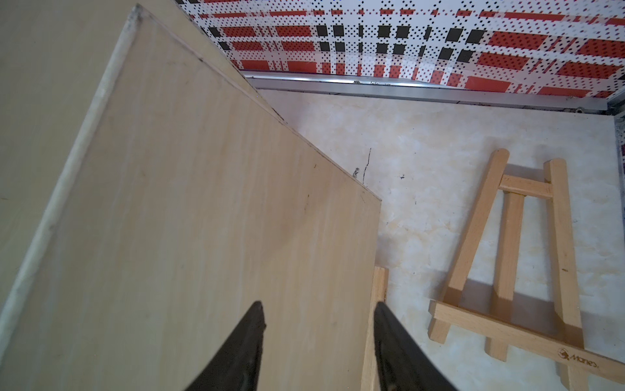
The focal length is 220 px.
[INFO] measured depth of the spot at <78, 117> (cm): 8
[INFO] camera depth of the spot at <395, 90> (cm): 43
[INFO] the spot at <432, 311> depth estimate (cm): 29
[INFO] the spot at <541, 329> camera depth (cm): 30
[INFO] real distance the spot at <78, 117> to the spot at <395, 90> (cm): 46
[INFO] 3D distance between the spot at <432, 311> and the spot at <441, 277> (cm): 6
